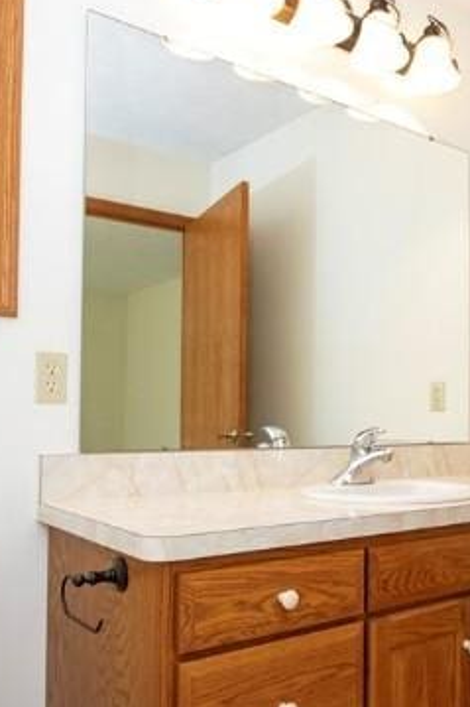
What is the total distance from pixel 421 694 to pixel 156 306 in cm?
100

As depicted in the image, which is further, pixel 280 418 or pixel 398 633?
pixel 280 418

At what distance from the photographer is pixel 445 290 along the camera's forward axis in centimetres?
224

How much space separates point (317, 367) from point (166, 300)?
0.48 m

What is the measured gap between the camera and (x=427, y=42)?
202 cm

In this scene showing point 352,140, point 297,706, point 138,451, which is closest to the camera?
point 297,706

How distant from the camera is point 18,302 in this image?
1.49 m

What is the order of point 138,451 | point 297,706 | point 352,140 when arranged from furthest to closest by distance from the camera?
point 352,140 → point 138,451 → point 297,706

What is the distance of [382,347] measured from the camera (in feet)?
6.79

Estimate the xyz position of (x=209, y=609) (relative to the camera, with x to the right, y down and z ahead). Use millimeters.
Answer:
(-37, 396, 1083)

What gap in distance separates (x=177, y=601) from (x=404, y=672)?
54 centimetres

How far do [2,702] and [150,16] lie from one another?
4.99 feet

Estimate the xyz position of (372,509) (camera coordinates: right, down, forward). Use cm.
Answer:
(27, 30, 134)

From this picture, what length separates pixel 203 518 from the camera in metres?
1.21

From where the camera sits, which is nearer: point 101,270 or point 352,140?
point 101,270

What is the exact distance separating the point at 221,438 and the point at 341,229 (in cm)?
71

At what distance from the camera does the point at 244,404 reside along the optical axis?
177 cm

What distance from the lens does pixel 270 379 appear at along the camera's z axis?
181 cm

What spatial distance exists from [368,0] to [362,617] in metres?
1.73

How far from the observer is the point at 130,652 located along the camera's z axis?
1133mm

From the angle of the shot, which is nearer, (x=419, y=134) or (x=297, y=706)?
(x=297, y=706)

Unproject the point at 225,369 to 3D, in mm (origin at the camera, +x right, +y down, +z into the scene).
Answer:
(-19, 42, 1756)

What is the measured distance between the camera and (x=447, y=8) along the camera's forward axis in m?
2.28
